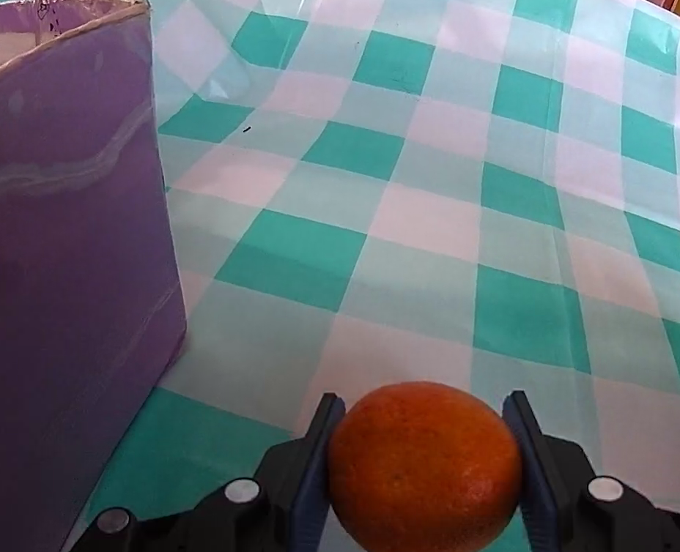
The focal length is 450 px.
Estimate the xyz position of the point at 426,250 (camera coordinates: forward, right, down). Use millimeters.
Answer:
(225, 43, -13)

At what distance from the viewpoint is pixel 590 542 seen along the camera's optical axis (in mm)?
57

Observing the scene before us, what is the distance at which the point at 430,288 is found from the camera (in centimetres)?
20.5

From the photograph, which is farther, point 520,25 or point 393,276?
point 520,25

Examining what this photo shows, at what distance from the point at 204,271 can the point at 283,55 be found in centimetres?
24.3

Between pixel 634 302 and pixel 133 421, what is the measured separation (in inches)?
9.92

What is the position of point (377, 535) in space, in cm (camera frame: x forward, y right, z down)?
(8.2, 0.6, 5.3)

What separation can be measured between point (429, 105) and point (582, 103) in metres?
0.14

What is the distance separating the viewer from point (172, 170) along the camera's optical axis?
0.26 metres

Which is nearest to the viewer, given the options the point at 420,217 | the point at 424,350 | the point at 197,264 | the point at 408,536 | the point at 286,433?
the point at 408,536

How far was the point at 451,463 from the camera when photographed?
8.1 centimetres

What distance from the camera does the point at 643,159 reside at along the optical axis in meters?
0.31

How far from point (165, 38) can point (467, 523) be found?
1.148ft

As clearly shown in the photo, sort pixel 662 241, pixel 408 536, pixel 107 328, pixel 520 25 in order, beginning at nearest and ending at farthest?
pixel 408 536 < pixel 107 328 < pixel 662 241 < pixel 520 25

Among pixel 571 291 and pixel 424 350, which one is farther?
pixel 571 291

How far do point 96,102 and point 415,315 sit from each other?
0.488ft

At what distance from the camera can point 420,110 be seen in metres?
0.33

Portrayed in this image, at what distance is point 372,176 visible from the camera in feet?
0.90

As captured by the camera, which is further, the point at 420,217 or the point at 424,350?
the point at 420,217

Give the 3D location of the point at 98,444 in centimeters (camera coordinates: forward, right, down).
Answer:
(11.9, -7.7, 5.0)

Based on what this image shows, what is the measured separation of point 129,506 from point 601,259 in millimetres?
271

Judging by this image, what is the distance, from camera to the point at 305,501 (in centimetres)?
7.7

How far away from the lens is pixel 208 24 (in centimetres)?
31.8
